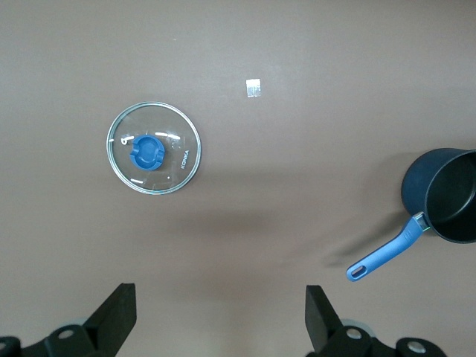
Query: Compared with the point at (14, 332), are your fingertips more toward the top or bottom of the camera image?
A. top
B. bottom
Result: A
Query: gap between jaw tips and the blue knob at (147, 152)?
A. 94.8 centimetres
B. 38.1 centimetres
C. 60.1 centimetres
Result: B
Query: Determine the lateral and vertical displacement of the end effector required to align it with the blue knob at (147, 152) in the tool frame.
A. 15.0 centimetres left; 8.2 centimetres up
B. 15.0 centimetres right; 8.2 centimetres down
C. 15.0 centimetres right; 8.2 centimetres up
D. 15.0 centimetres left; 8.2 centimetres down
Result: A
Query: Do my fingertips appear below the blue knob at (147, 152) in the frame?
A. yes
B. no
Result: A
